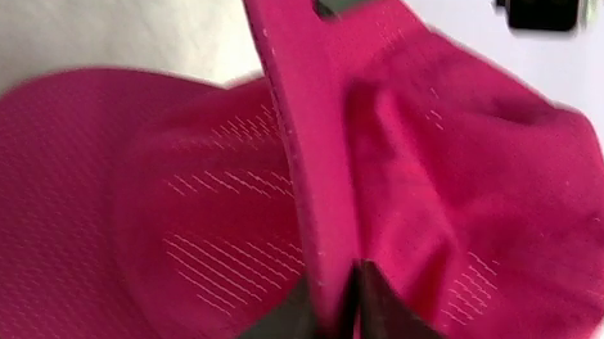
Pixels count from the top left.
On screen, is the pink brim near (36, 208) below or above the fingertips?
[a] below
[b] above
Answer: [b] above
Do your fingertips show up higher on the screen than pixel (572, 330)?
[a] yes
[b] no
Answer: [a] yes
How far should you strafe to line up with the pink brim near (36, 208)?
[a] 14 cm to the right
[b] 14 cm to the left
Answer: [b] 14 cm to the left
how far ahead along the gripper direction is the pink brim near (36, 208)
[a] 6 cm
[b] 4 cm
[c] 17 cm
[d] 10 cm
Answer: [a] 6 cm
